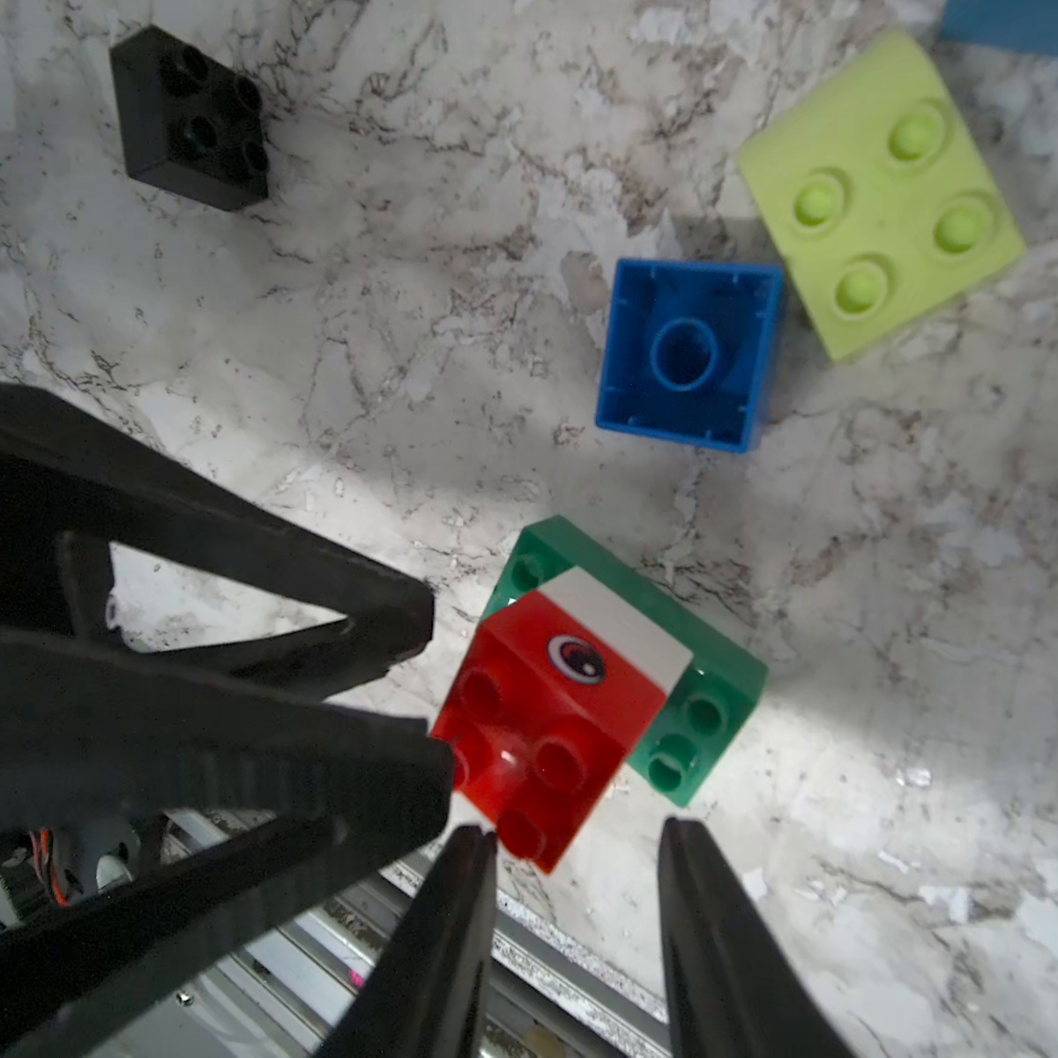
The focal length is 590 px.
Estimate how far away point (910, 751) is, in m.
0.129
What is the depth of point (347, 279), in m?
0.178
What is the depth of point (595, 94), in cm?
13.9
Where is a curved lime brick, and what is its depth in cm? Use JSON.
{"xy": [889, 222], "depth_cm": 10.1}
